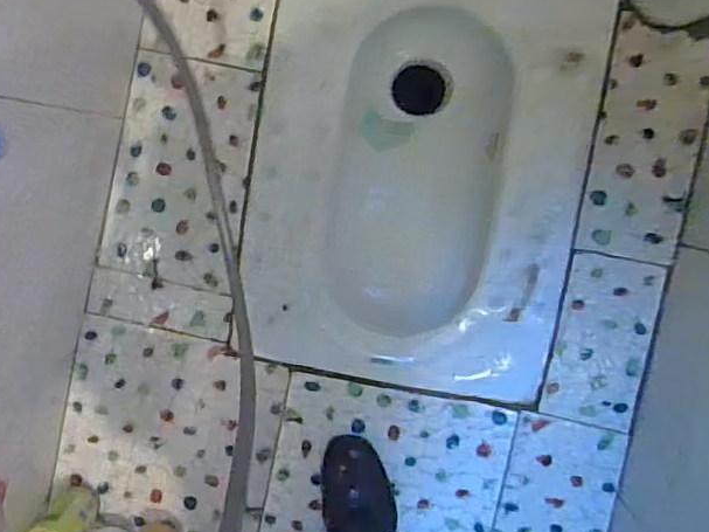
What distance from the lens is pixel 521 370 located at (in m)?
0.91

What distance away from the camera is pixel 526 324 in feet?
2.96

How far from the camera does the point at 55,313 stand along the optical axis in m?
0.87

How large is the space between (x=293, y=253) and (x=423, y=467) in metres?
0.34

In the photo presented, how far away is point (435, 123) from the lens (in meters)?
0.97

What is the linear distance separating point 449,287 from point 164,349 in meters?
0.40

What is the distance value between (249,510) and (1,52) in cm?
66.9

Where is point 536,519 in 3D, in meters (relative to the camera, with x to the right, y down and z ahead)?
(0.232, 0.331, 0.936)

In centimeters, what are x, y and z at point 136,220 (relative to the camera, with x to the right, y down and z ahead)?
(-30.1, -6.2, 87.3)

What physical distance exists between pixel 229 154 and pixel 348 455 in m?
0.42

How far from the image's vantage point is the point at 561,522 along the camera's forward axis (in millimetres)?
935

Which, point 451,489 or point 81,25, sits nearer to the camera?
point 81,25

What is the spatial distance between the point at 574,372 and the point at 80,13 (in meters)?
0.73

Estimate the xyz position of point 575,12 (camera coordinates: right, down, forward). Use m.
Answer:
(0.272, -0.321, 0.858)

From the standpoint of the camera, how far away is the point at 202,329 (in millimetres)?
896

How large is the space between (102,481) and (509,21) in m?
0.85

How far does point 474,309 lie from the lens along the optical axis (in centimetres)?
91.1

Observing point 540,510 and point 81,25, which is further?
point 540,510

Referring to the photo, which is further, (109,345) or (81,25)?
(109,345)

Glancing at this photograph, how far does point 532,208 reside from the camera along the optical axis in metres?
0.88

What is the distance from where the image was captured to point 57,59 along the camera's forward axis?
0.67 m
